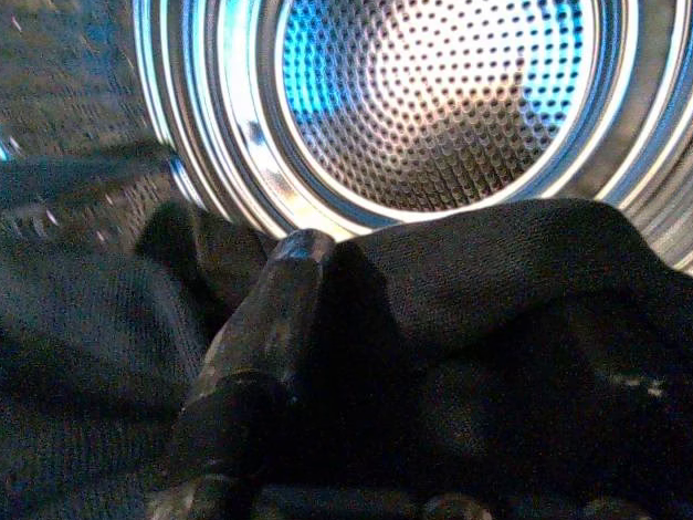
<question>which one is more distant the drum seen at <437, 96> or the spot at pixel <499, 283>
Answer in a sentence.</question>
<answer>That would be the drum seen at <437, 96>.</answer>
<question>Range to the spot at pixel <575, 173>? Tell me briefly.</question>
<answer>16.4 inches or so.</answer>
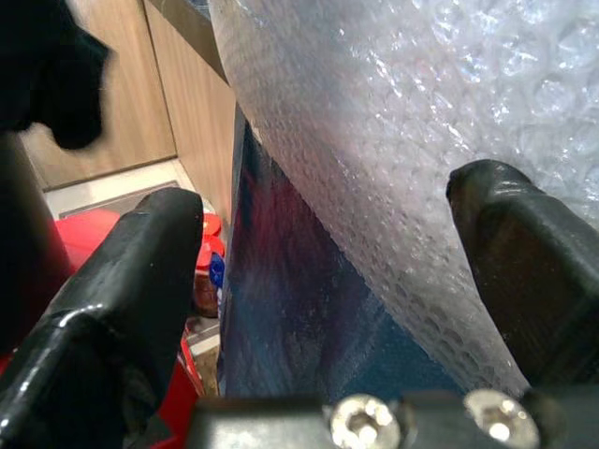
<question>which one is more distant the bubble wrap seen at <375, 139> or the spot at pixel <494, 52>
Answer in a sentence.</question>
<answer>That would be the bubble wrap seen at <375, 139>.</answer>
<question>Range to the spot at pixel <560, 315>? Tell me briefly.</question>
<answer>2.4 inches or so.</answer>
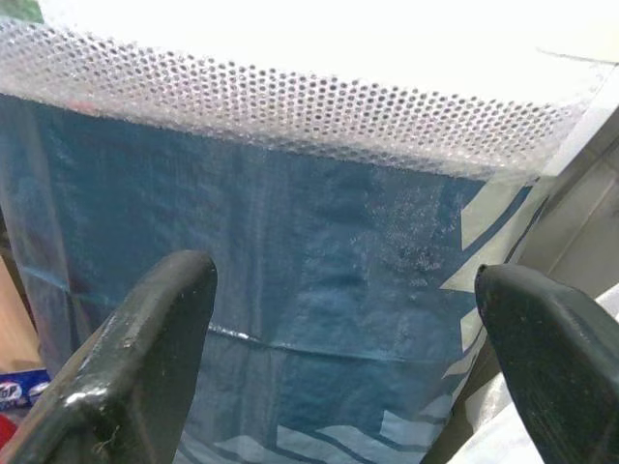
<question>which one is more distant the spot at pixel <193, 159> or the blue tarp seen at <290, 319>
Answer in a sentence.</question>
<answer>That would be the blue tarp seen at <290, 319>.</answer>
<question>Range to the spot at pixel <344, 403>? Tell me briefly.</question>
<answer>16.8 inches or so.</answer>
